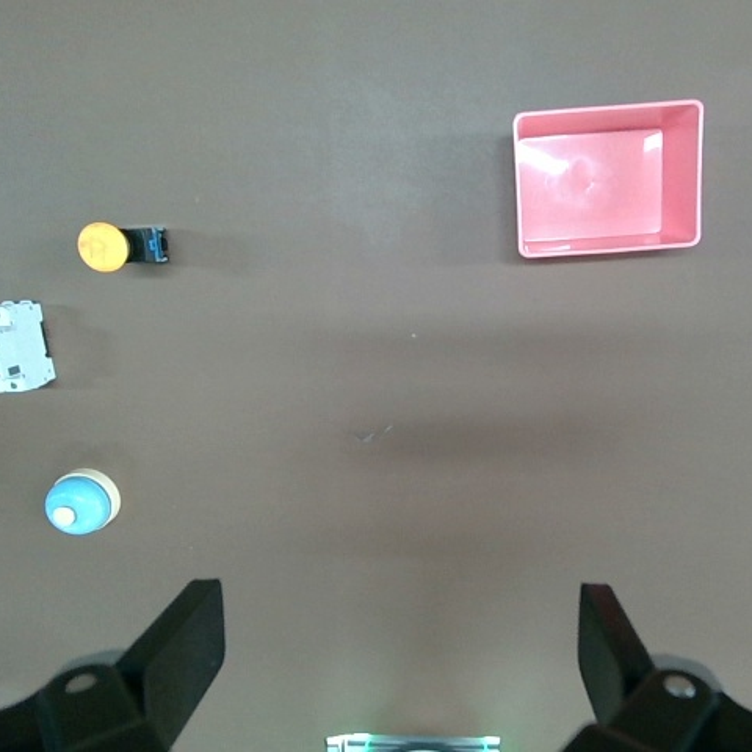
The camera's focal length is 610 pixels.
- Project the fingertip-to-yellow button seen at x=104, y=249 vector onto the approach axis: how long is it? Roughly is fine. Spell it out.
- Thirty-three centimetres
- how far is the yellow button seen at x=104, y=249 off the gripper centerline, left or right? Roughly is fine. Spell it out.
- Left by twenty-six centimetres
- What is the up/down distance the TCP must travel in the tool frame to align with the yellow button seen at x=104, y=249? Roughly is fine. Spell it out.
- Up by twelve centimetres
